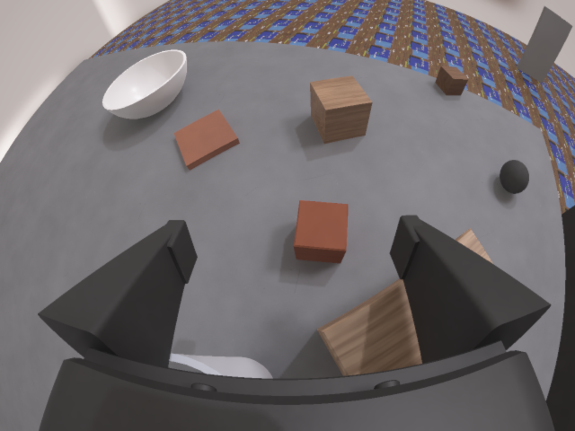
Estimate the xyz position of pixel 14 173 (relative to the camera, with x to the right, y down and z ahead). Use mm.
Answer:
(-562, -86, 291)

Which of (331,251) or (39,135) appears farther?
(39,135)

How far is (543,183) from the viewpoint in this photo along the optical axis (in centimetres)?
18.5

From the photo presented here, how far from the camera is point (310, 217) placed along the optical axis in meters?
0.158

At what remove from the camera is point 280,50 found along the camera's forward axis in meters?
0.308

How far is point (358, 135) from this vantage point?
0.730 ft

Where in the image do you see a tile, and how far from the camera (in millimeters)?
(205, 139), 230 millimeters

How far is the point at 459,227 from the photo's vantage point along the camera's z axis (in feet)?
0.582

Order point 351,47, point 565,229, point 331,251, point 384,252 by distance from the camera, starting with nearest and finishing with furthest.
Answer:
point 331,251, point 384,252, point 565,229, point 351,47

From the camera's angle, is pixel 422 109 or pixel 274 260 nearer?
pixel 274 260

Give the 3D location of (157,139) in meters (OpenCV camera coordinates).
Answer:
(-0.148, -0.086, 0.251)

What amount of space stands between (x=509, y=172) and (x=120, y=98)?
18.31 inches

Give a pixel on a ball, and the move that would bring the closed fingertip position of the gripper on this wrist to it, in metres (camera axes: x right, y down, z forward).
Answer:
(514,176), offset (0.208, -0.045, 0.067)

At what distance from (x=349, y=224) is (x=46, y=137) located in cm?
55.9

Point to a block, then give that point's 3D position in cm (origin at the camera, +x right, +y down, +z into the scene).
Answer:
(340, 109), at (4.2, -8.6, 18.8)

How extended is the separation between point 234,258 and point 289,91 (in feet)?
0.640

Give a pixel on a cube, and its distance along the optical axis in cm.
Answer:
(321, 232), 15.4 cm

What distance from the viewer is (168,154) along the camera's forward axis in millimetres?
238

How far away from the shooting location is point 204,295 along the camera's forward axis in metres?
0.174

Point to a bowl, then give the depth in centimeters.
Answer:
(145, 83), 28.9 centimeters

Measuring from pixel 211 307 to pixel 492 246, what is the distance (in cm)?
23.8

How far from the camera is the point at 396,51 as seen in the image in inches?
66.42
